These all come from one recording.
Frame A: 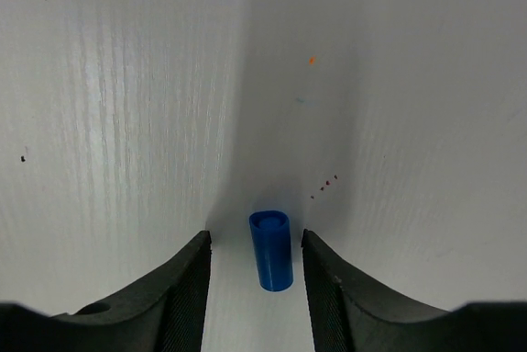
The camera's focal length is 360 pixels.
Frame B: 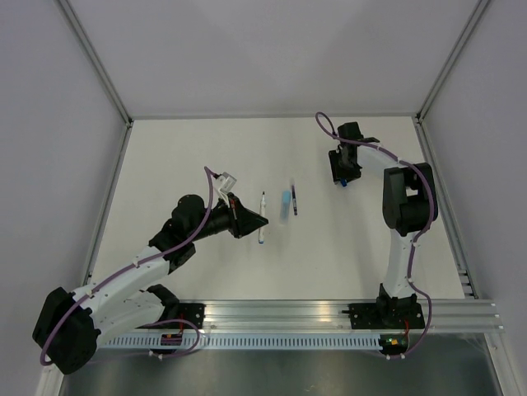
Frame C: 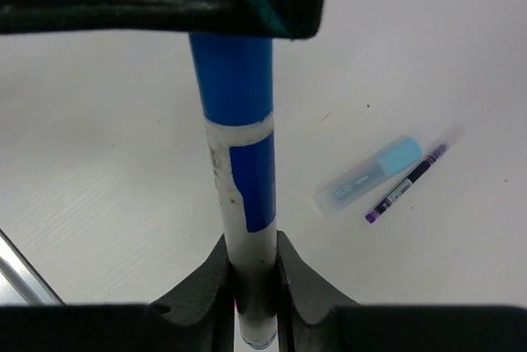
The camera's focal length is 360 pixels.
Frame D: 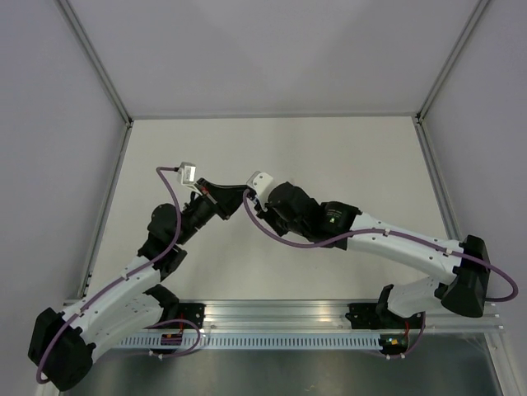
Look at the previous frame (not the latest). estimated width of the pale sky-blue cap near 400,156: 23 millimeters
